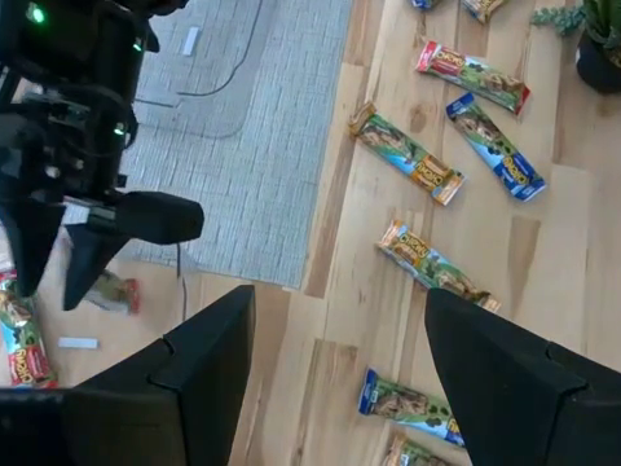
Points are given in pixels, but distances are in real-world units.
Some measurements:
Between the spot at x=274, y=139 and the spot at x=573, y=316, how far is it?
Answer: Around 37.8 cm
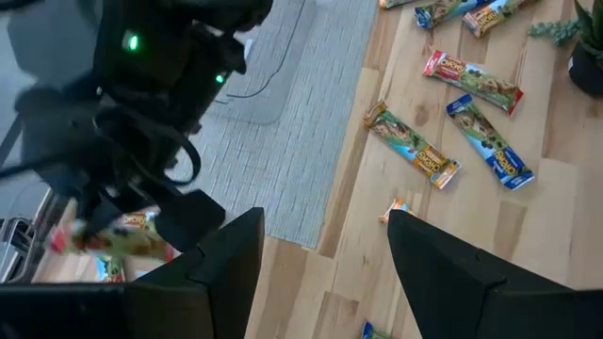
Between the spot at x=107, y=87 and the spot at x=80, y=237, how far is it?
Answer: Around 16.5 cm
